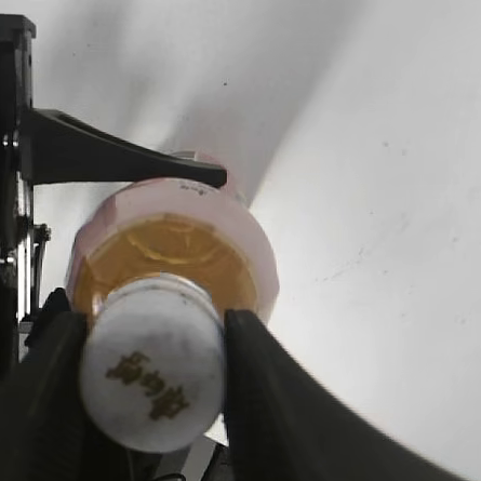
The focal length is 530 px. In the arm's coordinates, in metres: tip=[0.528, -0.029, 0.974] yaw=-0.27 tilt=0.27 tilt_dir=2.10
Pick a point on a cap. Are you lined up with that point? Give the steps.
Cap: pixel (151, 376)
Where the gripper would land: (157, 350)
Gap right in the picture ~ 0.002 m
Gap up in the picture ~ 0.004 m
Picture right, in the arm's axes = (cos(yaw), sin(yaw)) = (cos(-0.27), sin(-0.27)) = (0.964, -0.267)
Picture up, in the arm's axes = (-sin(yaw), cos(yaw)) = (0.267, 0.964)
Move = gap right * picture right + gap up * picture up = 0.002 * (0.964, -0.267) + 0.004 * (0.267, 0.964) = (0.003, 0.003) m
New position = tip + move = (0.528, -0.029) + (0.003, 0.003) = (0.531, -0.026) m
Distance to move = sqrt(0.003**2 + 0.003**2) = 0.004 m
Lined up (within 0.02 m)? 0.004 < 0.02, so yes
